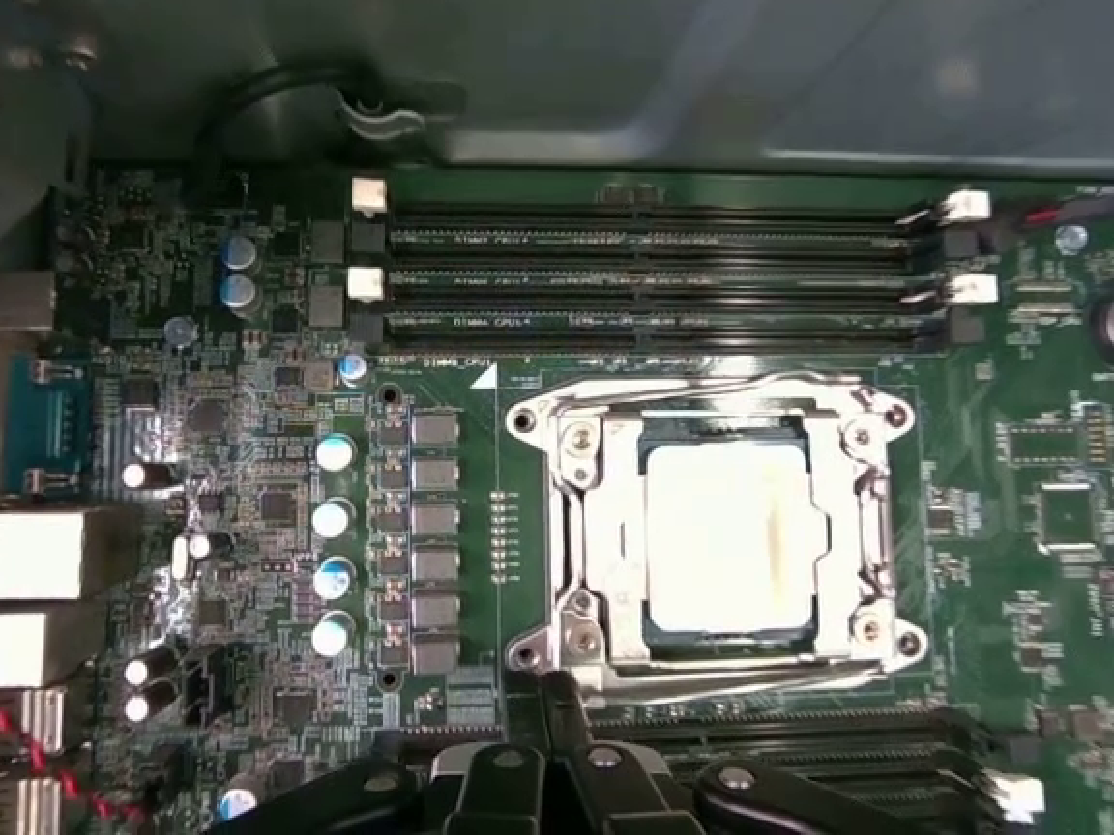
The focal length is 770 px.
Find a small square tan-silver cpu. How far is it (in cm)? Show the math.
Pixel: (730, 530)
Opposite edges: (733, 441), (738, 633)
Size in pixels = √((738 − 733)² + (633 − 441)²) = 192 px
Real size ≈ 4.4 cm
Depth = focal length × real size / size in pixels = 770 × 4.4 / 192 = 17.6 cm
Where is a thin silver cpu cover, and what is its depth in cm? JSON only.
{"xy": [608, 526], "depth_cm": 17.8}
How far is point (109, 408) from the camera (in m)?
0.179
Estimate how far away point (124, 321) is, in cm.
18.1
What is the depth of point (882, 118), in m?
0.170
